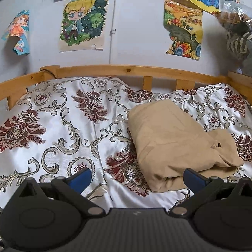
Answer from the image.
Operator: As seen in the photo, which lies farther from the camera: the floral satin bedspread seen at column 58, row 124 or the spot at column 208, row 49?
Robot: the spot at column 208, row 49
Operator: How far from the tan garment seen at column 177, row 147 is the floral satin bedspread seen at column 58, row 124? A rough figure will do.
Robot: 34cm
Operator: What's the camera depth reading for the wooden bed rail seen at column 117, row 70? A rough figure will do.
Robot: 72cm
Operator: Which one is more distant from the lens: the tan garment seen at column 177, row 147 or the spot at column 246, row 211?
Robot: the tan garment seen at column 177, row 147
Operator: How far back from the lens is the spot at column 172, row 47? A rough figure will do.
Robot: 74cm
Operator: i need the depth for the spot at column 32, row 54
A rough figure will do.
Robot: 68cm
